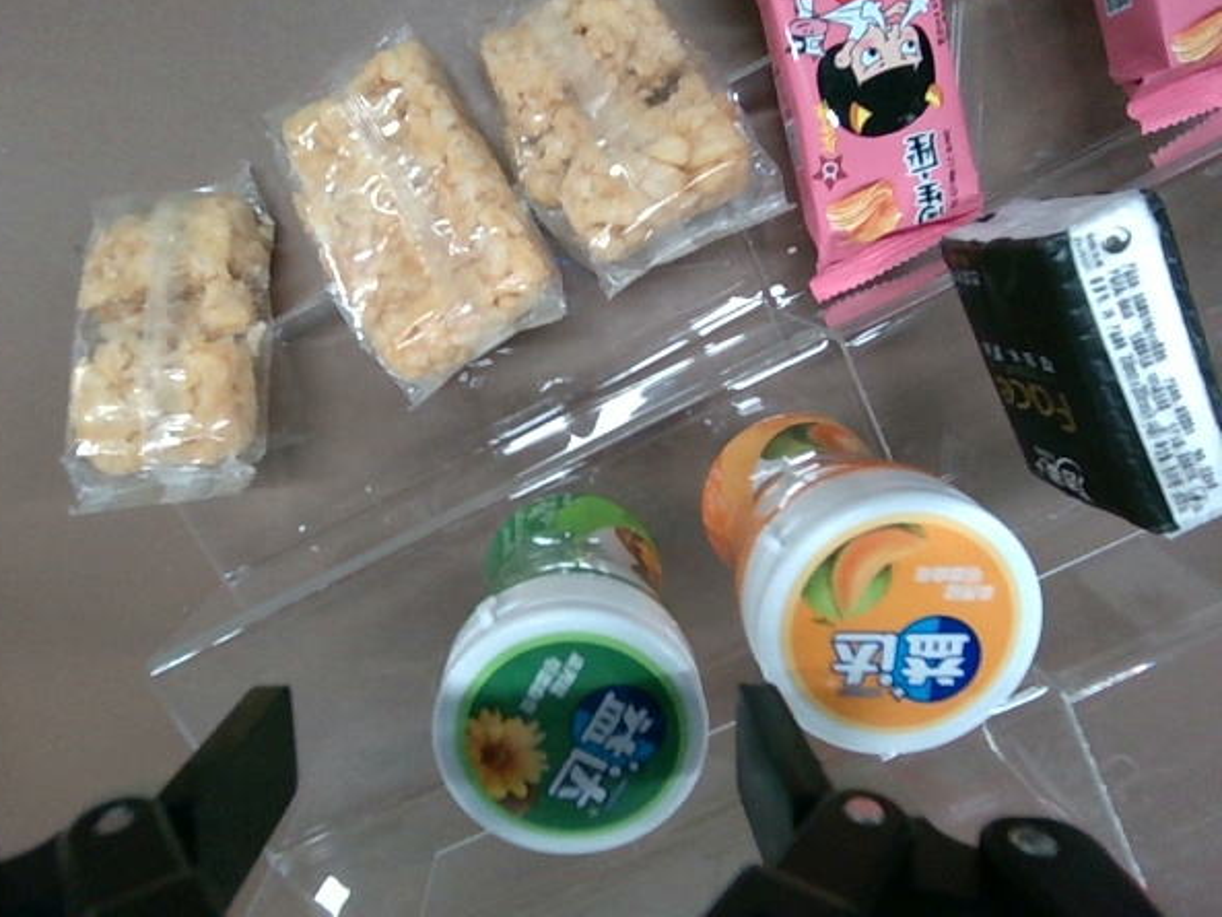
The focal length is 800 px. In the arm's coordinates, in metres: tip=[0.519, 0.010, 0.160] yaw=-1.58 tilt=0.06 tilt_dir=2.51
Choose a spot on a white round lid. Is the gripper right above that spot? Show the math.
White round lid: at (567, 726)
Spot straight below the gripper: (521, 696)
Error right in the picture ≈ 0.009 m
Error up in the picture ≈ -0.005 m
Picture right, in the arm's axes = (cos(yaw), sin(yaw)) = (cos(-1.58), sin(-1.58)) = (-0.009, -1.000)
Picture up, in the arm's axes = (-sin(yaw), cos(yaw)) = (1.000, -0.009)
Move = error right × picture right + error up × picture up = 0.009 × (-0.009, -1.000) + (-0.005) × (1.000, -0.009) = (-0.005, -0.009) m
Goal = tip + move = (0.519, 0.010) + (-0.005, -0.009) = (0.514, 0.001) m
Distance to move = √((-0.005)² + (-0.009)²) = 0.010 m
Lined up (within 0.02 m)? 0.010 < 0.02, so yes
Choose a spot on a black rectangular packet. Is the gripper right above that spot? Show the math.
Black rectangular packet: at (1103, 361)
Spot straight below the gripper: (521, 696)
Error right in the picture ≈ 0.123 m
Error up in the picture ≈ 0.060 m
Picture right, in the arm's axes = (cos(yaw), sin(yaw)) = (cos(-1.58), sin(-1.58)) = (-0.009, -1.000)
Picture up, in the arm's axes = (-sin(yaw), cos(yaw)) = (1.000, -0.009)
Move = error right × picture right + error up × picture up = 0.123 × (-0.009, -1.000) + 0.060 × (1.000, -0.009) = (0.059, -0.124) m
Goal = tip + move = (0.519, 0.010) + (0.059, -0.124) = (0.578, -0.114) m
Distance to move = √(0.059² + (-0.124)²) = 0.137 m
Lined up (within 0.02 m)? 0.137 ≥ 0.02, so no
